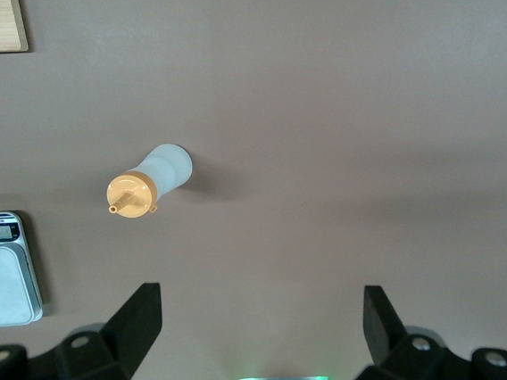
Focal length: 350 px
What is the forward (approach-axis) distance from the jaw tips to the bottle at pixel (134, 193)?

238 millimeters

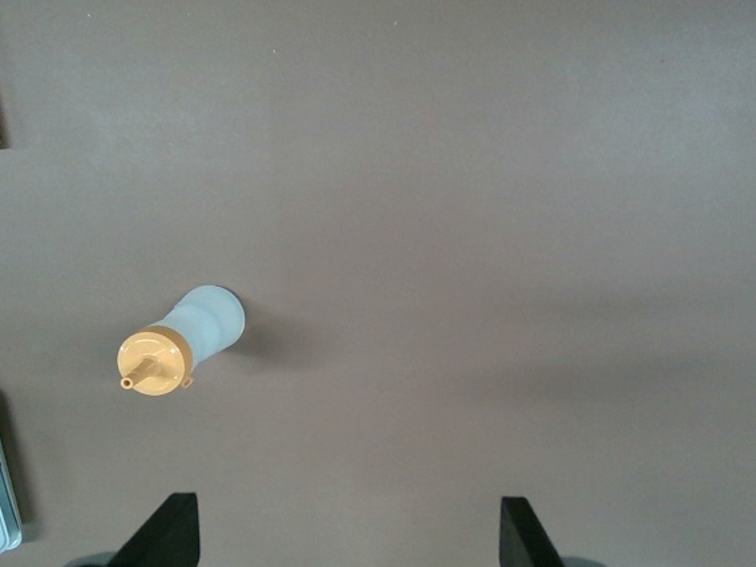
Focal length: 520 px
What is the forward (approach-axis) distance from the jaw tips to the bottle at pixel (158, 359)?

239 millimeters

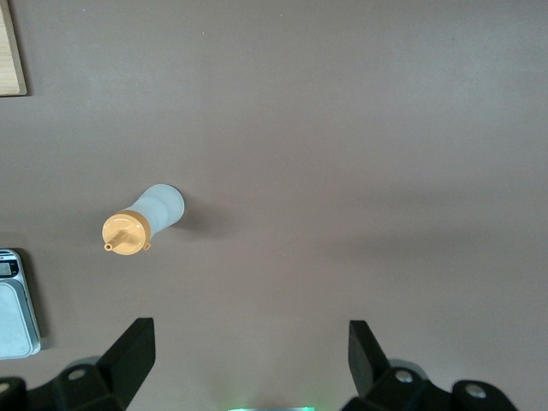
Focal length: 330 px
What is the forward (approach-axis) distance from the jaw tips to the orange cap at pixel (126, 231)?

238 millimeters

